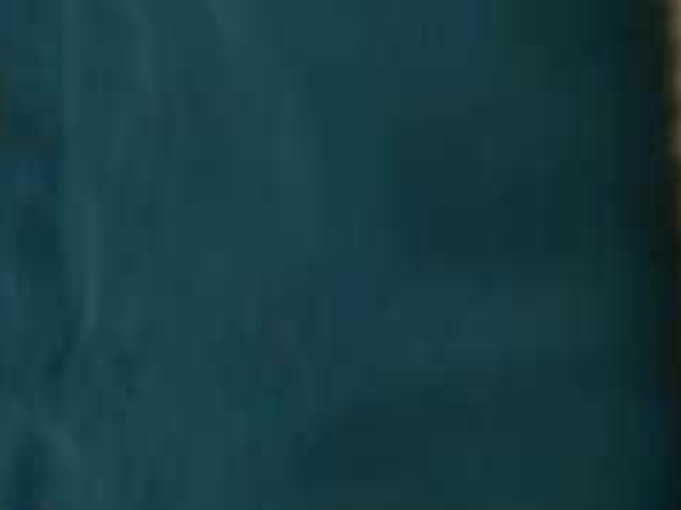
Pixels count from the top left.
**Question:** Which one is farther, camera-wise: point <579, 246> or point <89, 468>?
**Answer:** point <89, 468>

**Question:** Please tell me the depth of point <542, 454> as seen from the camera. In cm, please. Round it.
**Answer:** 15 centimetres

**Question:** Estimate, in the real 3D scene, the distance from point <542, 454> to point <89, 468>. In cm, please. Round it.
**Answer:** 13 centimetres

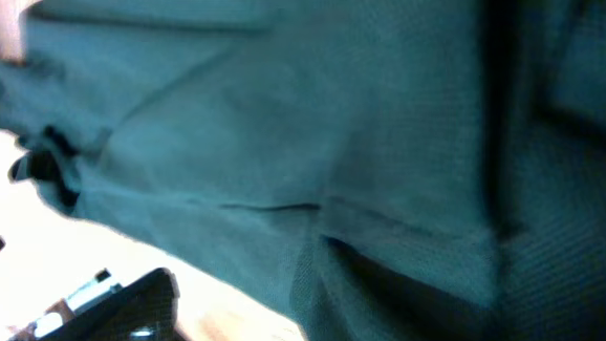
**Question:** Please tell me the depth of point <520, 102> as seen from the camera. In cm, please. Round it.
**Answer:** 6 centimetres

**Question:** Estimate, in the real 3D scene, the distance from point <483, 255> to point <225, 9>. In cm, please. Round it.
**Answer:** 10 centimetres

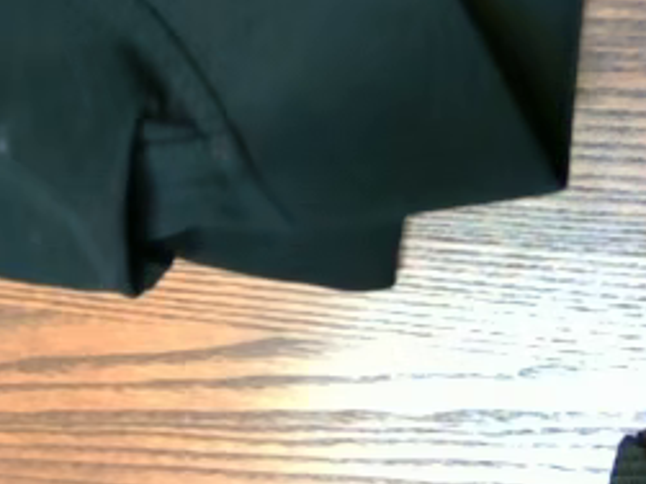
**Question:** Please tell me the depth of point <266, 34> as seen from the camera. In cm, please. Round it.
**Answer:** 20 centimetres

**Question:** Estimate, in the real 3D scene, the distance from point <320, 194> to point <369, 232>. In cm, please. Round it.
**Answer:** 2 centimetres

